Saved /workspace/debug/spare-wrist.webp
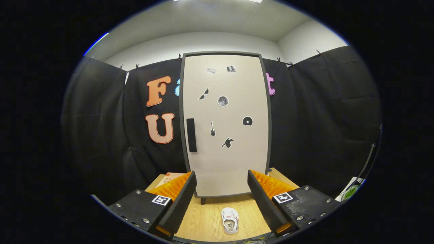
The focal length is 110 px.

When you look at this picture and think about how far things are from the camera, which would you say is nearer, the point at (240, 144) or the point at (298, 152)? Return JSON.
{"estimate": "point at (240, 144)"}
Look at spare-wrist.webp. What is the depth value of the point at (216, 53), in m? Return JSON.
{"estimate_m": 0.39}
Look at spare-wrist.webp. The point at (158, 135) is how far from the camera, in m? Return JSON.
{"estimate_m": 0.93}
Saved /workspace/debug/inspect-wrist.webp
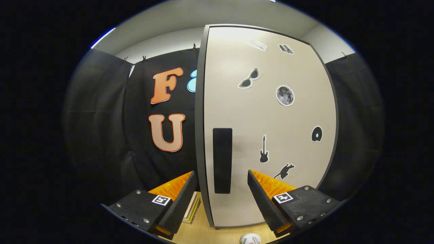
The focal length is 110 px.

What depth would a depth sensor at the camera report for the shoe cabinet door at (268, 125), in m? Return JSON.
{"estimate_m": 0.19}
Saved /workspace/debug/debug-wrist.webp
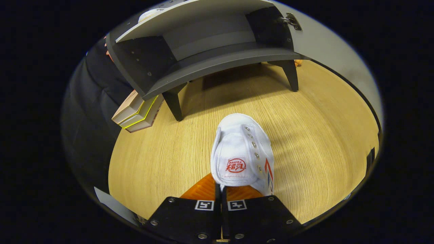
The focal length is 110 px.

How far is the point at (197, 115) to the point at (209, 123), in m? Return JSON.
{"estimate_m": 0.05}
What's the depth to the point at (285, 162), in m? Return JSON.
{"estimate_m": 0.14}
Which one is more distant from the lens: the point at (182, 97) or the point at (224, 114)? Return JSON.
{"estimate": "point at (182, 97)"}
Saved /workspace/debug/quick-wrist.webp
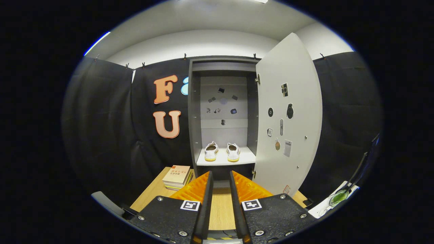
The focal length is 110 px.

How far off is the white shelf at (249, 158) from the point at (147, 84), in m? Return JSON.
{"estimate_m": 1.18}
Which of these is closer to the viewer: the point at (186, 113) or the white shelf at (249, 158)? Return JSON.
{"estimate": "white shelf at (249, 158)"}
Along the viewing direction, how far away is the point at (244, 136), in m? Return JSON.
{"estimate_m": 0.82}
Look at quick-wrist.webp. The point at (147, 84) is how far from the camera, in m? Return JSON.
{"estimate_m": 0.87}
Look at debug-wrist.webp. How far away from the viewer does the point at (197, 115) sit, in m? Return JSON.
{"estimate_m": 0.28}
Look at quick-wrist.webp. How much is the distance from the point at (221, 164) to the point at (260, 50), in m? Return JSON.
{"estimate_m": 1.36}
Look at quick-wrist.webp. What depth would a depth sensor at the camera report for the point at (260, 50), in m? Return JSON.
{"estimate_m": 0.92}
